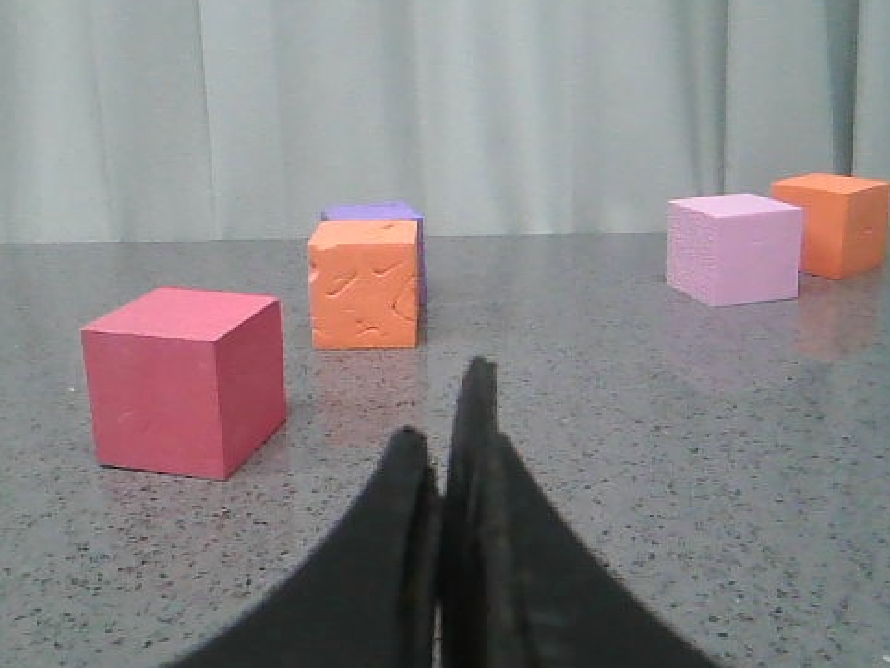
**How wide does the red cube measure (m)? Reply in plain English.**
The physical width of the red cube comes out to 0.081 metres.

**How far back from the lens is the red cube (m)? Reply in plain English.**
As far as I can tell, the red cube is 0.358 metres from the camera.

